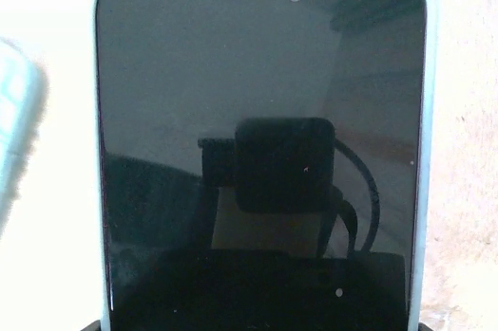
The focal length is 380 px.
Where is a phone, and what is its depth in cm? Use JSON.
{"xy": [266, 114], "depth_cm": 7.7}
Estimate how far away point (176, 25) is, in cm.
7.5
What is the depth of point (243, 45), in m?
0.075
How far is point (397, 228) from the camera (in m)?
0.080
